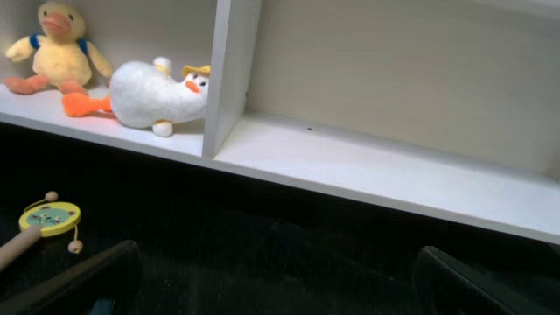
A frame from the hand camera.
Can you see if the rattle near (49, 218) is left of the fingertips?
yes
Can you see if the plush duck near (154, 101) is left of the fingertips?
yes
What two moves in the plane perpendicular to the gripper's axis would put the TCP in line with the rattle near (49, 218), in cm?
left: 23 cm, then down: 11 cm
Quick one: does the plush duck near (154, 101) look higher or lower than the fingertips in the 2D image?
higher
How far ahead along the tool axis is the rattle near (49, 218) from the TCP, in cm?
~15 cm
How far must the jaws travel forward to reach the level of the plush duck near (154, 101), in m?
~0.24 m
